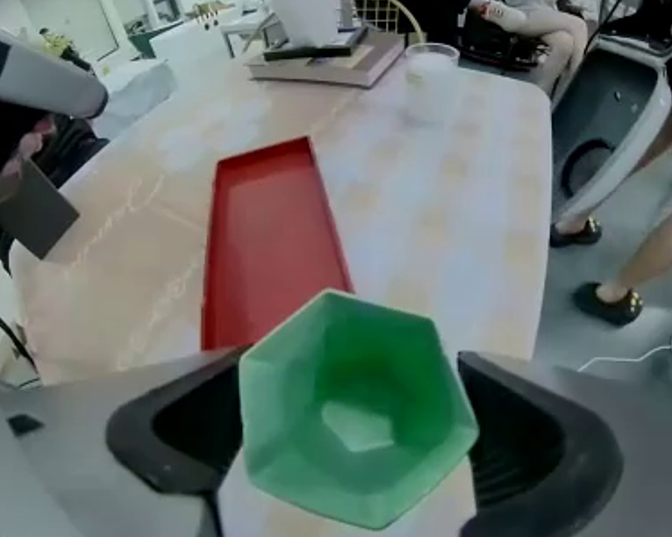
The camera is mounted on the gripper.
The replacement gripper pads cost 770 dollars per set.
[request] Checking: how far is the point at (378, 230) from my camera right now?
[reply] 206 millimetres
[request] Find the distance between the tray near (265, 241) and the camera.
[reply] 214 millimetres
[request] Report the point-to-point distance between the point at (342, 92) and the point at (142, 282).
[reply] 330 millimetres
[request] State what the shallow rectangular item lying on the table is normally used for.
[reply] Holding or carrying small items
[request] Seen from the camera, which is farther off, the point at (142, 282) or the point at (342, 92)?
[reply] The point at (342, 92)
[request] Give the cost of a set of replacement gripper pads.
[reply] 770 dollars
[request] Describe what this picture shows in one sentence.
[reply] A gripper holds a green faceted cup over a table with a pale checked covering, where a red tray, a clear glass and some books sit, with people in the background.
